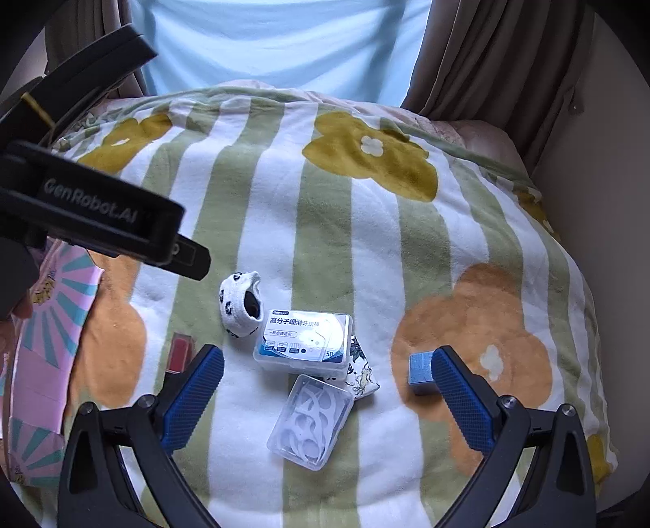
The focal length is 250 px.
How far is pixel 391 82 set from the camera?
2.195 feet

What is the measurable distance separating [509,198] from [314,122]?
418mm

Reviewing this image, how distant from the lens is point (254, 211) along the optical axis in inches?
12.07

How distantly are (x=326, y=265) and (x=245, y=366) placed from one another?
0.144 meters

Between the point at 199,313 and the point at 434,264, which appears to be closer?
the point at 199,313

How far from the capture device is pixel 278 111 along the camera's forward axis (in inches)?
17.26

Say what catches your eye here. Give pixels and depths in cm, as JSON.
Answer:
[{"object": "small blue-grey block", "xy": [421, 372], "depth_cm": 22.0}]

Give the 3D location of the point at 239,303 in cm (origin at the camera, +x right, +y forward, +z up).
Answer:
(-8.0, 21.9, -2.6)

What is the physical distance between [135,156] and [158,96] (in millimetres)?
347

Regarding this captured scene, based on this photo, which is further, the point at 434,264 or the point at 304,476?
the point at 434,264

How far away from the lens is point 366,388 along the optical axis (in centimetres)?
21.4

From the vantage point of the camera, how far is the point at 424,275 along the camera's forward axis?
296 mm

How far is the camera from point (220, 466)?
0.160 m

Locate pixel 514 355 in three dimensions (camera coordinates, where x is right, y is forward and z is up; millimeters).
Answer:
(259, 252, -110)

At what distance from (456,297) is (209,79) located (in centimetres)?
104.4

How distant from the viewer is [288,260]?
285 millimetres

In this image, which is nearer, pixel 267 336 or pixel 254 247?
pixel 267 336

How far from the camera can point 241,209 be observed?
307 mm
